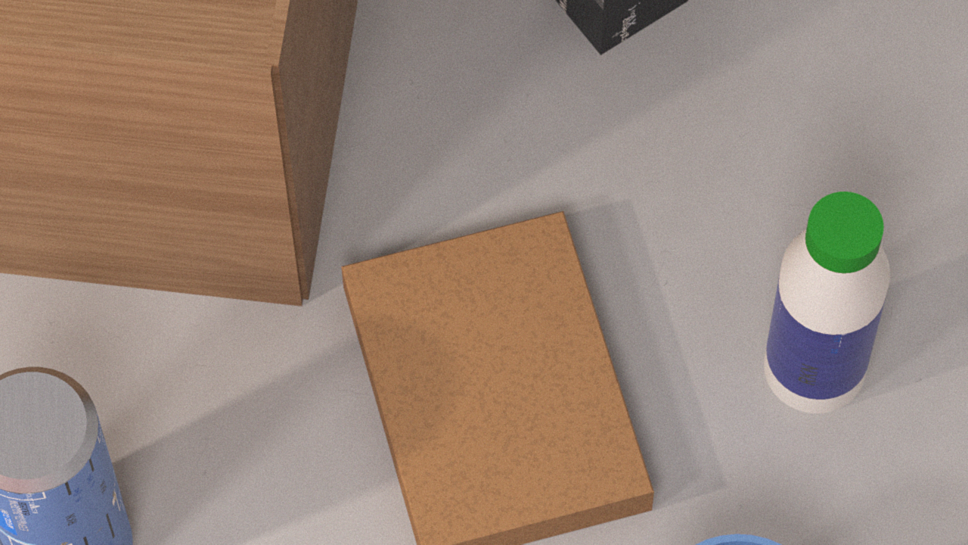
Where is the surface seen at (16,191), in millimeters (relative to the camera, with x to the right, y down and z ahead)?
(-195, -34, 1308)

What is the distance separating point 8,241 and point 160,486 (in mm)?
125

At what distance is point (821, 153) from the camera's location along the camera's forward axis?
1.407 m

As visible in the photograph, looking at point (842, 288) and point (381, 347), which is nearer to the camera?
point (842, 288)

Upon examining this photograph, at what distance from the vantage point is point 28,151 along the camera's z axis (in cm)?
127.3

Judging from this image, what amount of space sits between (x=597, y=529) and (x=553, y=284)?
4.27 inches

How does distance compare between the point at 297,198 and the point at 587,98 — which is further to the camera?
the point at 587,98

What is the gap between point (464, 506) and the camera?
1.309 m

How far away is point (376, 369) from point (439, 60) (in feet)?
0.551

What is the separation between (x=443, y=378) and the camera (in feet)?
4.379

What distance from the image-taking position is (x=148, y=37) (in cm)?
119.6

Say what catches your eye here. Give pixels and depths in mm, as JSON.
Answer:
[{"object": "box", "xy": [497, 387], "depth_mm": 1333}]

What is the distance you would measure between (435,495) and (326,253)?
13.6 centimetres

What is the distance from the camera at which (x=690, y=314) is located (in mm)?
1373

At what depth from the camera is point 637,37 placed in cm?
143.4

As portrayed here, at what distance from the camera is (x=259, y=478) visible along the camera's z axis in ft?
4.397

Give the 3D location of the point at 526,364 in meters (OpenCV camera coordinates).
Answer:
(0.018, 0.039, 1.338)
